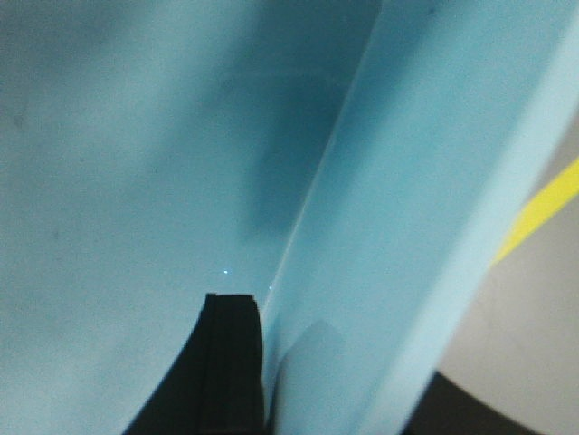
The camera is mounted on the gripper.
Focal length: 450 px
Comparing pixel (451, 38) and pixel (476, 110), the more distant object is pixel (451, 38).
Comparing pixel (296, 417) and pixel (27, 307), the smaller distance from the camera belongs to pixel (296, 417).
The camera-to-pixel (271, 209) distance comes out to 16 cm.
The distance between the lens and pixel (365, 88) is 14 cm.
